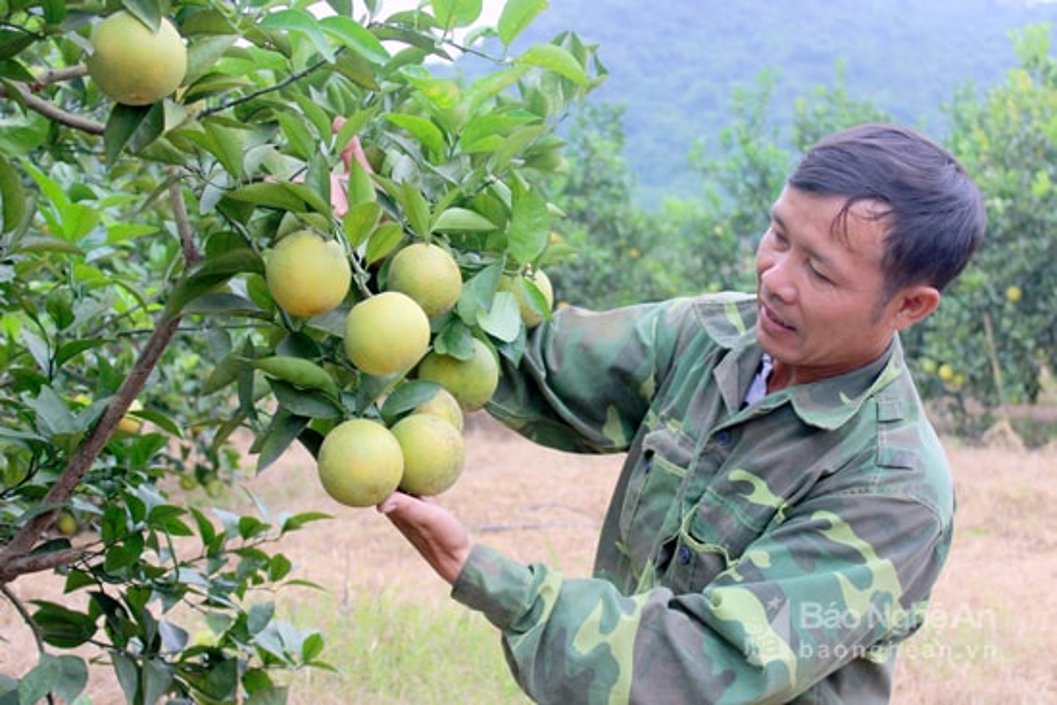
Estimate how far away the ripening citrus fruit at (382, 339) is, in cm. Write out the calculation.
Endpoints: (343, 335), (431, 335)
Real span ≈ 6.9 cm
Span in pixels = 431 - 343 = 88 px
Focal length ≈ 1290 px
Depth = focal length × real span / span in pixels = 1290 × 6.9 / 88 = 101.1 cm
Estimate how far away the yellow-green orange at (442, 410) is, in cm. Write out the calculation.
Endpoints: (415, 409), (463, 429)
Real span ≈ 4.6 cm
Span in pixels = √((463 - 415)² + (429 - 409)²) = 52 px
Depth = focal length × real span / span in pixels = 1290 × 4.6 / 52 = 114.1 cm
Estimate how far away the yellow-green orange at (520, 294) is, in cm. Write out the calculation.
Endpoints: (505, 275), (539, 324)
Real span ≈ 6.1 cm
Span in pixels = √((539 - 505)² + (324 - 275)²) = 60 px
Depth = focal length × real span / span in pixels = 1290 × 6.1 / 60 = 131.1 cm
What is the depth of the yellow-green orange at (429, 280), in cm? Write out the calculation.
Endpoints: (393, 257), (458, 298)
Real span ≈ 6.6 cm
Span in pixels = √((458 - 393)² + (298 - 257)²) = 77 px
Depth = focal length × real span / span in pixels = 1290 × 6.6 / 77 = 110.6 cm
